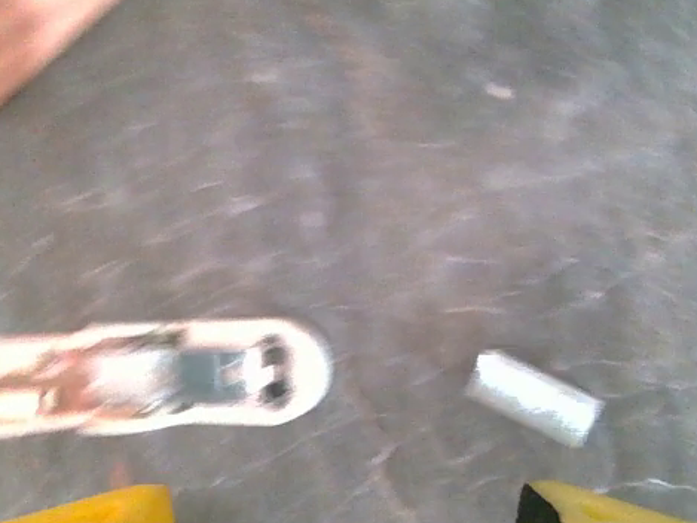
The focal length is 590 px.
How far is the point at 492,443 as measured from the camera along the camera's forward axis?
138 millimetres

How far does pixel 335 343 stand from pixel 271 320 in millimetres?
20

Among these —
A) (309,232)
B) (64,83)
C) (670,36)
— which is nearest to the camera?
(670,36)

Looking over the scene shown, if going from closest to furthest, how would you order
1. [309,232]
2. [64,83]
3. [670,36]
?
[670,36]
[309,232]
[64,83]

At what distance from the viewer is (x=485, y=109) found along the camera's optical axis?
0.143m

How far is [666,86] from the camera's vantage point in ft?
0.428

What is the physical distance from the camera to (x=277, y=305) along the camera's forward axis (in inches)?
6.26

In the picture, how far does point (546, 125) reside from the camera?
138 mm

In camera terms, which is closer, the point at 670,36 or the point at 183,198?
the point at 670,36

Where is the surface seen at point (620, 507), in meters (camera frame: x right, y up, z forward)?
(0.037, -0.034, 0.078)

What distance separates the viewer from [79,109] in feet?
0.607

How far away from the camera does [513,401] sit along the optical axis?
5.32 inches

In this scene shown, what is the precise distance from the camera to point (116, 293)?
17.7 centimetres

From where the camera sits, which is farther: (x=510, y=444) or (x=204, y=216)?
(x=204, y=216)

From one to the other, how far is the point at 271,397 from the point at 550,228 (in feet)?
0.261

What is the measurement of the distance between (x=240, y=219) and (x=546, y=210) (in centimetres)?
8.1

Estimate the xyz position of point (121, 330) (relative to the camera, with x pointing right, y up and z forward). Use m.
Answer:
(-0.059, -0.018, 0.149)

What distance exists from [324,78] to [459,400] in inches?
3.55

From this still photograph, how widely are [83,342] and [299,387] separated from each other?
0.057 metres

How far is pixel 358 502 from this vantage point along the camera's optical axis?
0.487 feet

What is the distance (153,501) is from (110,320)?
10.4 centimetres

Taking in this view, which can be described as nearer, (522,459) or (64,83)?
(522,459)

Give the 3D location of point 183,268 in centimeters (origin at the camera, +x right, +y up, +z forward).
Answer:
(-4.8, -0.2, 17.0)
